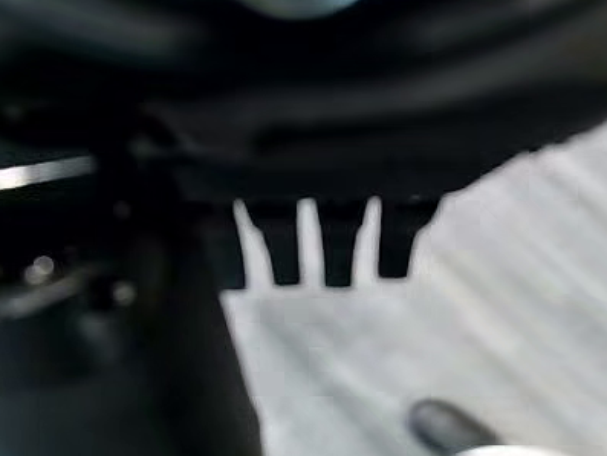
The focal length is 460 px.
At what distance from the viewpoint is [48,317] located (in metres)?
0.056

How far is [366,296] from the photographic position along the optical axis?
59.1cm

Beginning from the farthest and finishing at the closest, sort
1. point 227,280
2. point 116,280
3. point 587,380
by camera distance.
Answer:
point 587,380 → point 227,280 → point 116,280

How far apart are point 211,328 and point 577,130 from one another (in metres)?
0.061

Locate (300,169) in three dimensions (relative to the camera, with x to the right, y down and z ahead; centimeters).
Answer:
(0.0, -0.8, 6.6)

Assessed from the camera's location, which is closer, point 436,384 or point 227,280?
point 227,280

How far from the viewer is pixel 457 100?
0.058 metres

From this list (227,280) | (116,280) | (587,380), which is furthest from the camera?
(587,380)

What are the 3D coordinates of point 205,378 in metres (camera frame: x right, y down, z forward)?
(-0.016, 0.024, 0.073)

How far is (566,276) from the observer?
57.5 cm

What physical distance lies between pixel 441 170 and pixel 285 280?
0.282ft

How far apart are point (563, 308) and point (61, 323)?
627mm

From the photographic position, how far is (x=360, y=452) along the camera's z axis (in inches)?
20.79

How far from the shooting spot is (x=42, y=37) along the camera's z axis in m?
0.050

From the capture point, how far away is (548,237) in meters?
0.594

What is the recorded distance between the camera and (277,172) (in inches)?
2.64

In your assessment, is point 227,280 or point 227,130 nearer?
point 227,130

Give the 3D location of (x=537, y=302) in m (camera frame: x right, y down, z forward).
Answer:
(0.299, 0.094, 0.566)

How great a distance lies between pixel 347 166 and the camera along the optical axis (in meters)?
0.067

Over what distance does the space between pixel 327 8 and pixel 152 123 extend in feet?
0.080

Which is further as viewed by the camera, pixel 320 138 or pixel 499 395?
pixel 499 395

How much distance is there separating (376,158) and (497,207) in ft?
1.977
